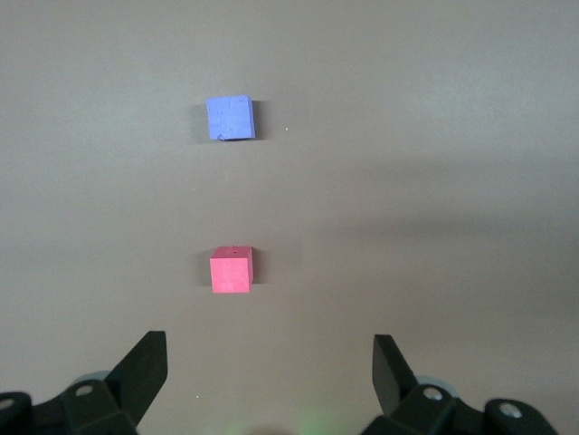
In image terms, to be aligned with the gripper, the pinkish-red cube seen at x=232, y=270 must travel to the right.
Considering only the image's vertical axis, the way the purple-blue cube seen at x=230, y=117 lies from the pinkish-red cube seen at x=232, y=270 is up.
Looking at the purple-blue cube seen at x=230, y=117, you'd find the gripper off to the right in this shot.
